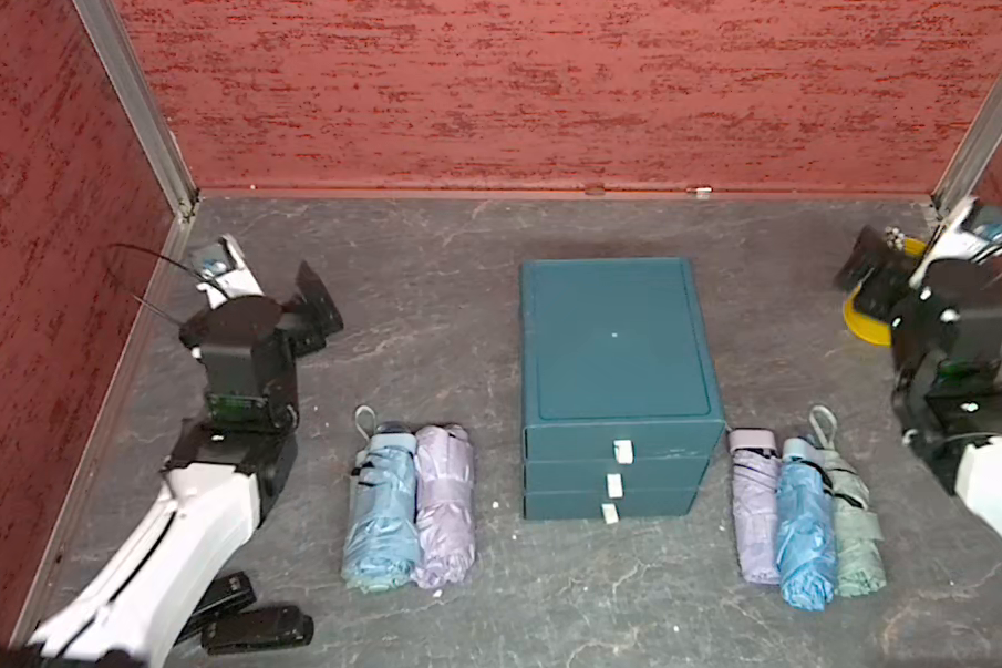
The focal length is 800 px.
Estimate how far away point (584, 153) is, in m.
1.214
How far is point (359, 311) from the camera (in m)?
1.104
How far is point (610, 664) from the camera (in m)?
0.813
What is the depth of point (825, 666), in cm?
82.1
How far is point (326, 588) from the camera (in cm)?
86.0
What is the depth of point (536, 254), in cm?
117.1
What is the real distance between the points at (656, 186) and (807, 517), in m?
0.597
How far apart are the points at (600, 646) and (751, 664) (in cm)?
15.5
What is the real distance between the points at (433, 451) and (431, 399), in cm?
12.1
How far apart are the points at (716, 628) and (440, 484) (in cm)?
32.8
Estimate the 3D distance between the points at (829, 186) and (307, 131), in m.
0.810
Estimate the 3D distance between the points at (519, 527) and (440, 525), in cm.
10.7
